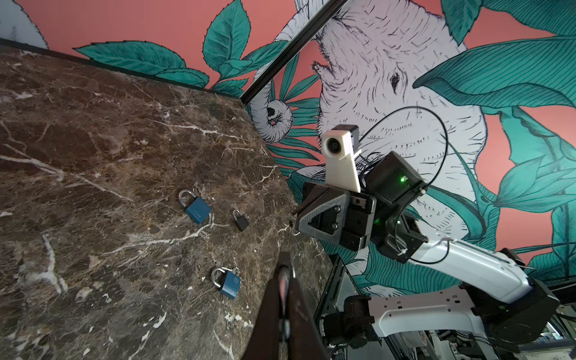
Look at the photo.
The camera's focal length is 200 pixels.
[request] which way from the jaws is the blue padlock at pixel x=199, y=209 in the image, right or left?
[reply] left
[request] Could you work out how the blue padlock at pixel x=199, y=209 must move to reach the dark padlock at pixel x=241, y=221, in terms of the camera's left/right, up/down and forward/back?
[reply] right 70 millimeters, down 42 millimeters and forward 79 millimeters
